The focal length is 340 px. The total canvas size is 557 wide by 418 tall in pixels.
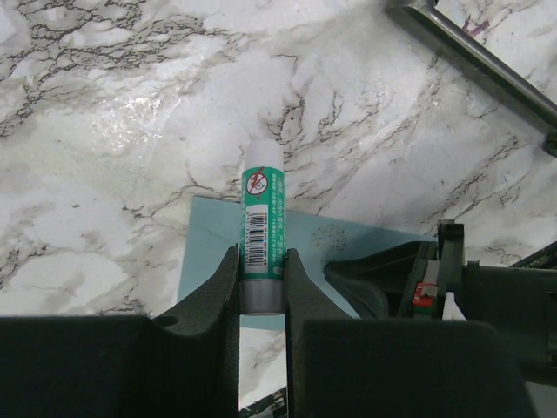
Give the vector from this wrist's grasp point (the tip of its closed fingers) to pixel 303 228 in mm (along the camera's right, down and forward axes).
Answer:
(24, -7, 119)

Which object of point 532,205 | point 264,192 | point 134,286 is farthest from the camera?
point 532,205

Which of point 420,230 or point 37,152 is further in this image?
point 420,230

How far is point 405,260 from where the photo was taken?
0.230m

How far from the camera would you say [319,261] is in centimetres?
28.1

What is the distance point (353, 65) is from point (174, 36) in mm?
119

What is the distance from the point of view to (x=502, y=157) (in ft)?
0.896

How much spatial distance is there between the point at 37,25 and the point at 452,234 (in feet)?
0.916

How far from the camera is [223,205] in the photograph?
25.3cm

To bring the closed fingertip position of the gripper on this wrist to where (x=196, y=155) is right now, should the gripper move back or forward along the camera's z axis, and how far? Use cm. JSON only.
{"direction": "forward", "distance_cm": 8.9}

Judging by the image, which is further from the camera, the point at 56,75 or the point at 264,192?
the point at 56,75

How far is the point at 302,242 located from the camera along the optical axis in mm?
272

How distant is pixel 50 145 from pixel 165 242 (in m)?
0.099

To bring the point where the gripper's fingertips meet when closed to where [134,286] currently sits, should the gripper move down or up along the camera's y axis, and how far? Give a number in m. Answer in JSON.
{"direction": "down", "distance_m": 0.039}

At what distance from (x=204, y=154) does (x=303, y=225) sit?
0.092 meters

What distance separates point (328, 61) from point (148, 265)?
0.198 metres

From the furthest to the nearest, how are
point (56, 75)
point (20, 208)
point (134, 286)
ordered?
point (134, 286), point (20, 208), point (56, 75)

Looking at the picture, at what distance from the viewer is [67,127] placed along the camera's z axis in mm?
220

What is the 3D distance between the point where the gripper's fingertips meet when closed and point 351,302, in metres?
0.114

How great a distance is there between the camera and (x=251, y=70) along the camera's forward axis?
8.82 inches

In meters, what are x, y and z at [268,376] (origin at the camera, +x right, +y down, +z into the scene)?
(-0.002, 0.026, 0.054)

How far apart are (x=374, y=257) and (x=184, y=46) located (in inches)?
7.72

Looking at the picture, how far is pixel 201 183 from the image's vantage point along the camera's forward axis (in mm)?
245

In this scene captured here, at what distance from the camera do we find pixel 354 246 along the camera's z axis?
28.1 cm

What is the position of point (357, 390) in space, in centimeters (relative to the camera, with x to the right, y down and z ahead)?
(0.7, 1.6, 3.0)

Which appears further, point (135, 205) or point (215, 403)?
point (135, 205)

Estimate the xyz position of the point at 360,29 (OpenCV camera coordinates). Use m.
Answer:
(0.053, -0.122, 0.225)
